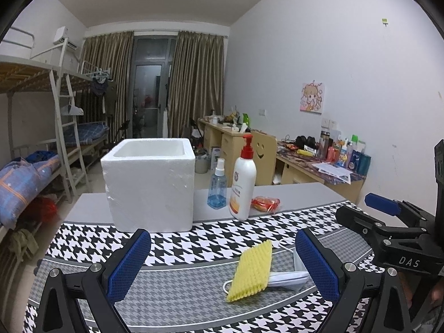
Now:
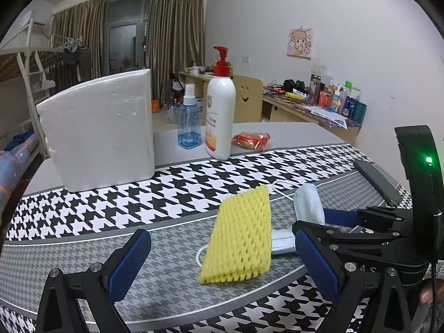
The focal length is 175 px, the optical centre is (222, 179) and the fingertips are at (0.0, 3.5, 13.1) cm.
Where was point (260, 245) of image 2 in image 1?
[264, 276]
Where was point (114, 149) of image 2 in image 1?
[165, 207]
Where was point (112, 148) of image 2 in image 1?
[165, 206]
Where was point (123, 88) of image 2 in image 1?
[179, 167]
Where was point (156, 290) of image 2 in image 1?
[197, 306]
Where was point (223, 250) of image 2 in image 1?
[242, 281]
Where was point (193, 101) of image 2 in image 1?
[222, 172]
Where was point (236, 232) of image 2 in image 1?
[252, 271]
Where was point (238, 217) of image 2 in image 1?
[251, 261]
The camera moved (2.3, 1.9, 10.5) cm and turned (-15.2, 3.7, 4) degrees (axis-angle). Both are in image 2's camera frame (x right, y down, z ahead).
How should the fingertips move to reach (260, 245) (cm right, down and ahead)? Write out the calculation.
Match in image 1: (264, 276)
Lens distortion: too large to triangulate
Estimated depth ≈ 13.3 cm
Right of the camera ≈ 3.1 cm
Down from the camera ≈ 5.4 cm
Offset = (right, down, depth) - fingertips = (3.1, 5.4, 13.3) - (0.0, 3.5, 13.1) = (3.1, 1.9, 0.2) cm
Between the fingers? no
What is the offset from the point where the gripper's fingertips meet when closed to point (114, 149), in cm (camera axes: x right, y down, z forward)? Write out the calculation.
Match in image 1: (165, 207)
Lens distortion: too large to triangulate
Estimated depth ≈ 20.5 cm
Right of the camera ≈ -14.9 cm
Down from the camera ≈ -4.0 cm
Offset = (right, down, depth) - fingertips = (-14.9, -4.0, 20.5) - (0.0, 3.5, 13.1) = (-14.9, -7.5, 7.4) cm
Between the fingers? no
